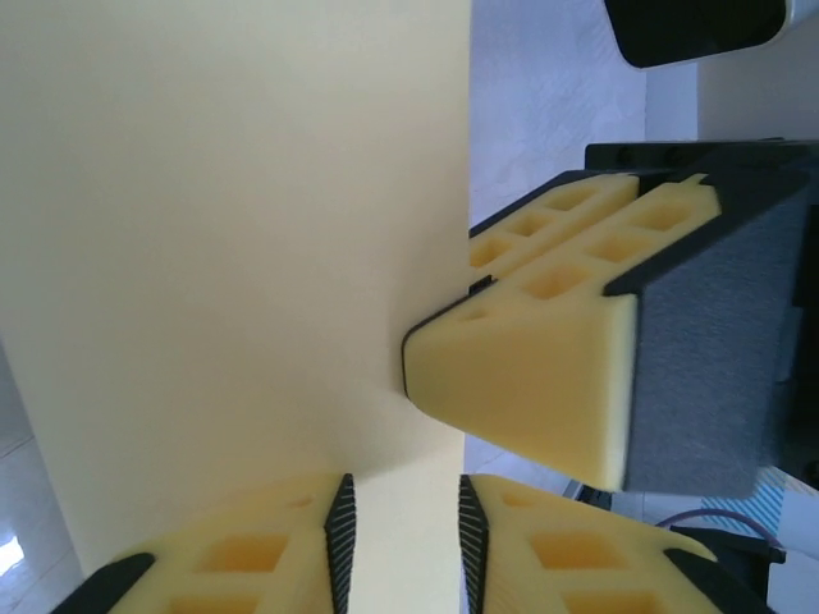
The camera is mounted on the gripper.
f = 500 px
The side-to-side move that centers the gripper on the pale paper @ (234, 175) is 2.4 cm left.
